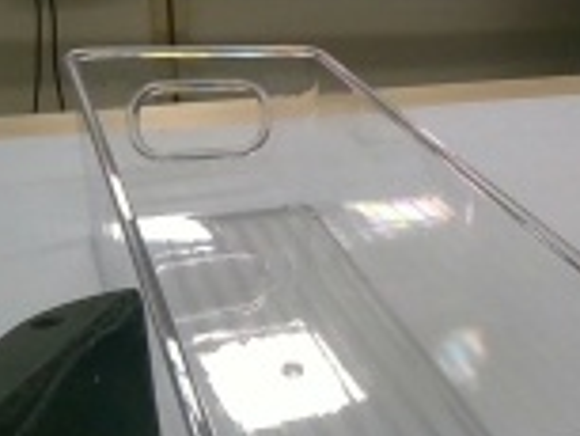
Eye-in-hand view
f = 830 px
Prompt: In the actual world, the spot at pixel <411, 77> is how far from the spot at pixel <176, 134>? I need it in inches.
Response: Best guess: 62.0 in.

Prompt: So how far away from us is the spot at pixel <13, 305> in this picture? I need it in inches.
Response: The spot at pixel <13, 305> sits about 12.5 in away.

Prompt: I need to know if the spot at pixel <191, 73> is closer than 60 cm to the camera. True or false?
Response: true

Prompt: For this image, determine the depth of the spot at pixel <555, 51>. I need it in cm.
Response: Roughly 202.4 cm from the viewpoint.

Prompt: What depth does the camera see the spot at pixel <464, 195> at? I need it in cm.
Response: The depth is 23.8 cm.

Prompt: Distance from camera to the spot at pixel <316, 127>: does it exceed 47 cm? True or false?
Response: false

